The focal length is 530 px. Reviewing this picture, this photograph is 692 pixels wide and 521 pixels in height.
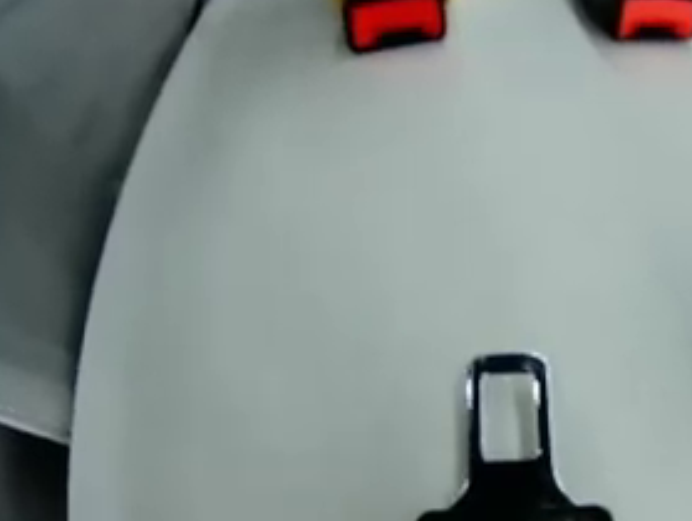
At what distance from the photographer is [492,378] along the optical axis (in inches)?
5.68

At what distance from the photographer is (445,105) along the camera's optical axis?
0.22 metres

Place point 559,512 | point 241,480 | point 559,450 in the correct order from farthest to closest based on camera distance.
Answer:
point 241,480 > point 559,450 > point 559,512

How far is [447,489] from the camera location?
130 mm

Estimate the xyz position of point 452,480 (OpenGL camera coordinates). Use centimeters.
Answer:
(2.8, -5.9, -13.1)

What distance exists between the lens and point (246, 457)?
0.15 m

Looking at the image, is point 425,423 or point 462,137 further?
point 462,137

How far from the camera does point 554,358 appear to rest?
14.2cm

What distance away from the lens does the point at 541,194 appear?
0.587 ft

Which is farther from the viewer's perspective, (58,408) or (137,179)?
(137,179)

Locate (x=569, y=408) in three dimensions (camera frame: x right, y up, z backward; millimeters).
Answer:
(62, -41, -133)

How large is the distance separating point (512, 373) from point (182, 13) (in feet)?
1.28

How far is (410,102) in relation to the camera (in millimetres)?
228

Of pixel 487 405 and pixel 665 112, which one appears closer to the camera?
pixel 487 405

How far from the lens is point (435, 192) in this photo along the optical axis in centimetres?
19.2

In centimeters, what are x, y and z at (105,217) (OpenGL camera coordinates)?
(-13.4, 3.0, -27.0)

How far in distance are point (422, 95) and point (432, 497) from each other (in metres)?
0.17

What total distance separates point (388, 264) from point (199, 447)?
0.285 ft

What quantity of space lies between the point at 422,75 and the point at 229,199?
0.10 meters

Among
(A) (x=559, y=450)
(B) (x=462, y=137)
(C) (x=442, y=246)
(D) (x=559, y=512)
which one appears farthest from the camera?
(B) (x=462, y=137)

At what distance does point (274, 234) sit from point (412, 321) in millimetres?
69

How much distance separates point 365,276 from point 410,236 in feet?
0.07

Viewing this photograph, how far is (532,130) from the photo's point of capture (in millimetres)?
200
